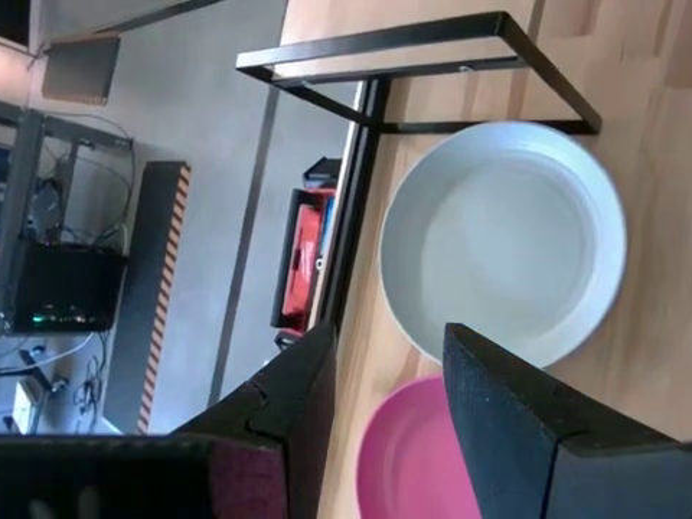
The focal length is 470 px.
can u tell if the magenta plate at pixel column 413, row 476 is left or right of gripper right
Compute the distance along the gripper's forward axis from the finger tips to the magenta plate at pixel column 413, row 476. Measure in cm. 21.7
Looking at the wrist camera feed, what's the up/down separation between the magenta plate at pixel column 413, row 476 and the gripper's pointing line (cm)? 25.3 down
